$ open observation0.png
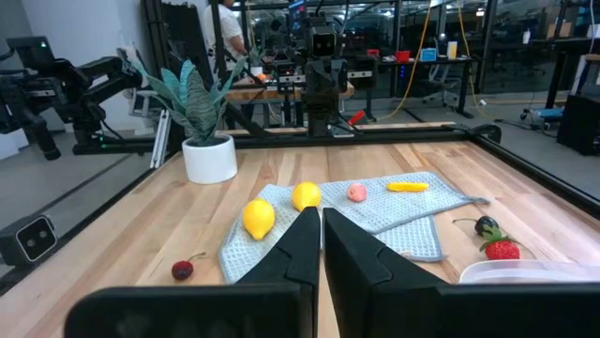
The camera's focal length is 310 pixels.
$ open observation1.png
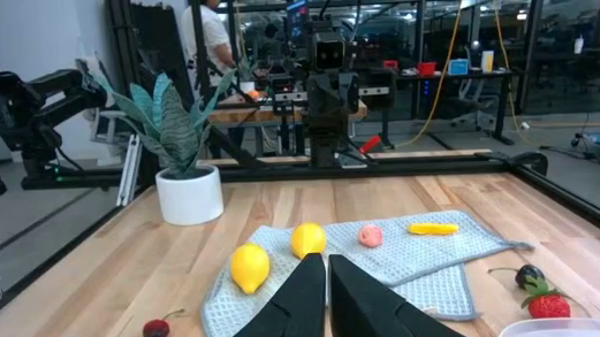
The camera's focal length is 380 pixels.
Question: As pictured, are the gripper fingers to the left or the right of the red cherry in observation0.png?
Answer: right

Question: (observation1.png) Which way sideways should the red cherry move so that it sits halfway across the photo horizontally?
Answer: right

